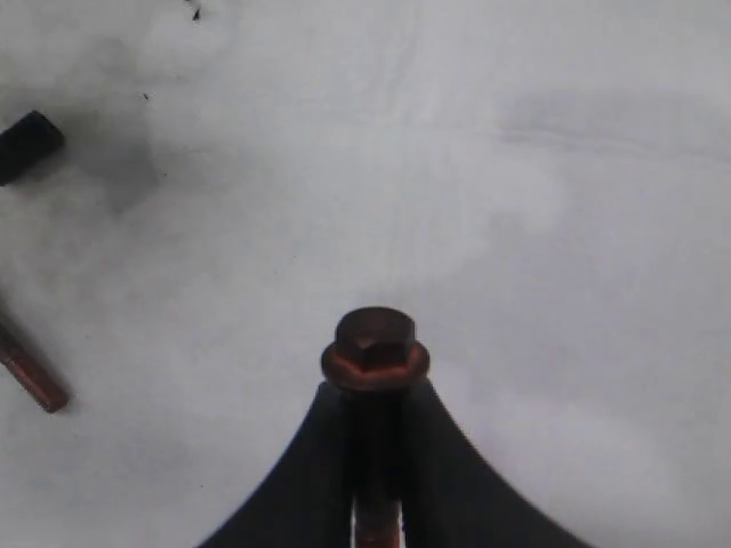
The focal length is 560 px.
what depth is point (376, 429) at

95mm.

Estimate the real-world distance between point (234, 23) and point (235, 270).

116mm.

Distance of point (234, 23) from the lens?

263mm.

